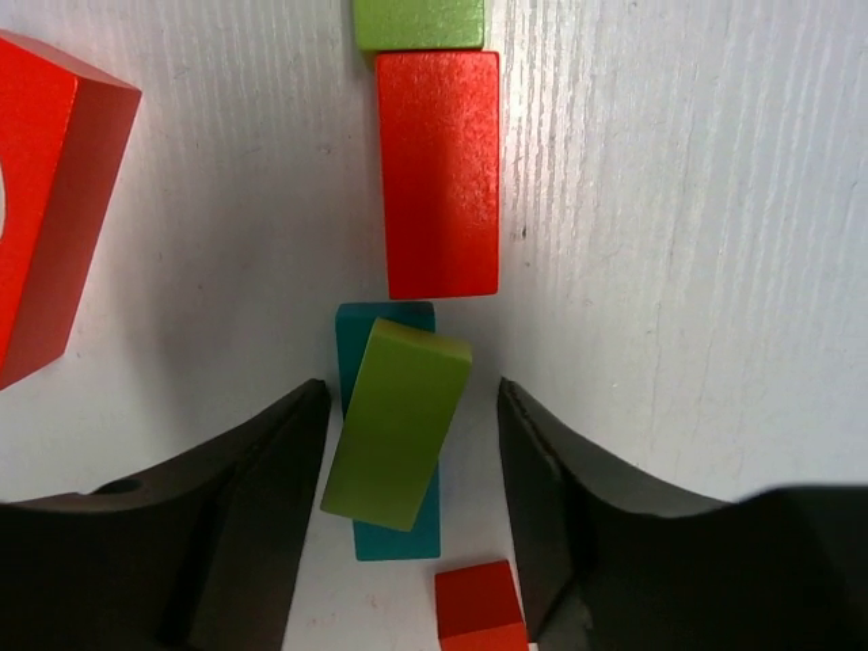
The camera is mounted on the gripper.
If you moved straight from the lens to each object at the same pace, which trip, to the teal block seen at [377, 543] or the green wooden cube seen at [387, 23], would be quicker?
the green wooden cube
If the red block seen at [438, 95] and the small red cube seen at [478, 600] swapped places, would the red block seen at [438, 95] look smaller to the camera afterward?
yes
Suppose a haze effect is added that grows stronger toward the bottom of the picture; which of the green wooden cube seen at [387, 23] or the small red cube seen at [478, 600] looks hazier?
the small red cube
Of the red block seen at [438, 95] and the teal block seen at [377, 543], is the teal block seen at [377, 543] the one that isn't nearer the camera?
yes
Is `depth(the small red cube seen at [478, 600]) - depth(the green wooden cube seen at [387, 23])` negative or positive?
positive
